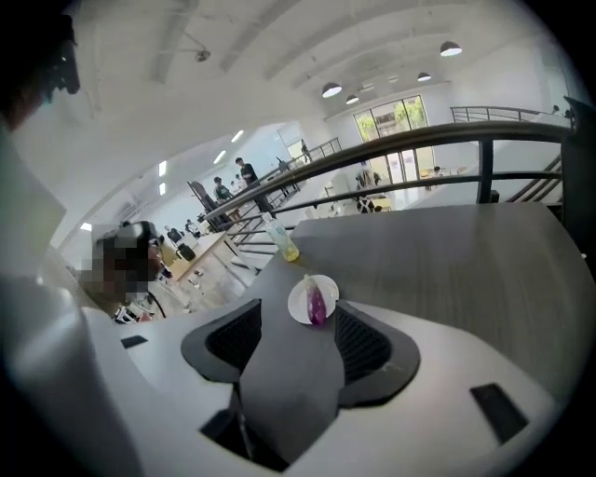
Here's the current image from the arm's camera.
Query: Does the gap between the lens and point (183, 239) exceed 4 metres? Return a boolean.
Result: false
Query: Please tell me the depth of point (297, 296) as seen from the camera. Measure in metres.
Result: 0.393 metres
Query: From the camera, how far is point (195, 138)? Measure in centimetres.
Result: 174.6 centimetres
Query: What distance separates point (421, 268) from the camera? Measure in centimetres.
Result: 28.0 centimetres
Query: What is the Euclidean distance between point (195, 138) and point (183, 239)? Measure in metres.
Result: 1.693 metres
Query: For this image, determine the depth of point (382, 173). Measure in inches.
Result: 250.3 inches
